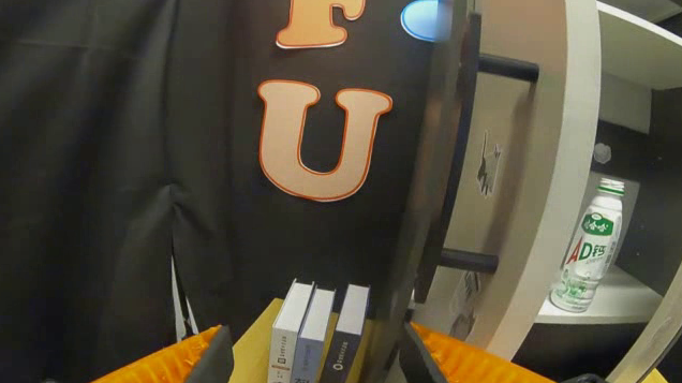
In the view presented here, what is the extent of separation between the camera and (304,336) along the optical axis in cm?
38.7

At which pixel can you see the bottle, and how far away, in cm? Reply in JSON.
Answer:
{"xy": [591, 247], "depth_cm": 34.5}

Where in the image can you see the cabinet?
[653, 62]

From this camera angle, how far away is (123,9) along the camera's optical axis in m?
0.575

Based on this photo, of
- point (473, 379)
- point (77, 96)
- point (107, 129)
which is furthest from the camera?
point (107, 129)

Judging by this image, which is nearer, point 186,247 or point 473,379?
point 473,379

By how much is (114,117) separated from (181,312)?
26.69 inches

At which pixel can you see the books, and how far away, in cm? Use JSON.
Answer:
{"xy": [311, 353], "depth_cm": 38.9}

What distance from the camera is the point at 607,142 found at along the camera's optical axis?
55.2 cm

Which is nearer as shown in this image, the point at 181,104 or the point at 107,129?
the point at 107,129

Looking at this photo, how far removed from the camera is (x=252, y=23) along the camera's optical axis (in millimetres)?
787

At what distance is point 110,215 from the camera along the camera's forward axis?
0.651 metres

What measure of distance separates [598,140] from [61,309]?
1207 mm

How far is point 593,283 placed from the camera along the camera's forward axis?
34.3cm

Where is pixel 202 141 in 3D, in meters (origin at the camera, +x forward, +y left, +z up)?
(0.823, 0.357, 0.145)

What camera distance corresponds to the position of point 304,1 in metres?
0.761

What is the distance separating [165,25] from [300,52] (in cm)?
37.3

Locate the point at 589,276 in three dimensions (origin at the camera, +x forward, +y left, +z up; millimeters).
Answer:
(344, -319, -127)

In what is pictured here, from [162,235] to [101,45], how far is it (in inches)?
21.67

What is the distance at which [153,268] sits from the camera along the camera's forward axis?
0.775 m
